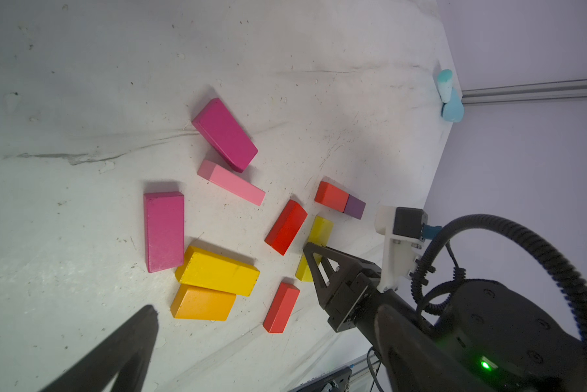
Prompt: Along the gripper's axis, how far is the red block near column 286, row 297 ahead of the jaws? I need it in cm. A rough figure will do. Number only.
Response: 15

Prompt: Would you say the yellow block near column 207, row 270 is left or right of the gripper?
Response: left

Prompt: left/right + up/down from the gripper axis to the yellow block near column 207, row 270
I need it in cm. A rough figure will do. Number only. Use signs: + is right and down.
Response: [-6, +7]

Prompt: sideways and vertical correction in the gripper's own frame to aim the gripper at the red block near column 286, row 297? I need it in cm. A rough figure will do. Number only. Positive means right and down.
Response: [+2, +17]

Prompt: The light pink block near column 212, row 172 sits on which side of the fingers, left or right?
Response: left

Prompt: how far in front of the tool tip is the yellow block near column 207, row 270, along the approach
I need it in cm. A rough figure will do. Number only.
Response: 10

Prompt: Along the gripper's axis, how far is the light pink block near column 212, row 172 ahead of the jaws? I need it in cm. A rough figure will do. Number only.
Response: 11

